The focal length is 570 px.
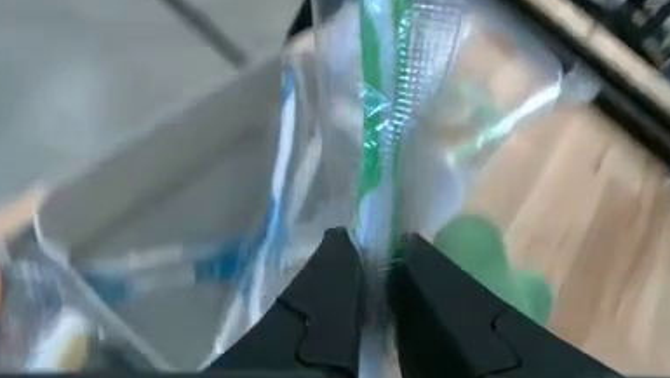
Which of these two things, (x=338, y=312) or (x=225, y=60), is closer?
(x=338, y=312)

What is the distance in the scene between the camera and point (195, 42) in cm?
165.6

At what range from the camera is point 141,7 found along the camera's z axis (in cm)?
164.8

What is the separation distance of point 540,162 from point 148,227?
0.353 meters

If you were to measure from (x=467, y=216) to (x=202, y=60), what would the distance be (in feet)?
4.589

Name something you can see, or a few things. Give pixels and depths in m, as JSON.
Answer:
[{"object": "green wrapped toothbrush", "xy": [385, 44], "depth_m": 0.094}]

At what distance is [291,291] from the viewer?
0.261 ft

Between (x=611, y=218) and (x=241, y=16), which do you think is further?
(x=241, y=16)

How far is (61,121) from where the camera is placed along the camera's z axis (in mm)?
1323

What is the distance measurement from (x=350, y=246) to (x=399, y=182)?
0.014 meters

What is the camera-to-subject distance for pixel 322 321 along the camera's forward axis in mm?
71

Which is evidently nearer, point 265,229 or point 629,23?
point 265,229

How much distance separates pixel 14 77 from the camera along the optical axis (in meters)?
1.330

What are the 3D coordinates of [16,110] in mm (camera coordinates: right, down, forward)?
(-741, -182, 1285)

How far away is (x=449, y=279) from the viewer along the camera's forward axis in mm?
84

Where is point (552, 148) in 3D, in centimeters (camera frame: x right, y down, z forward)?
(20.3, -3.8, 53.0)

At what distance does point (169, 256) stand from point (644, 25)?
107.41 inches

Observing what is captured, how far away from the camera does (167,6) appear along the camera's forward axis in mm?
1701
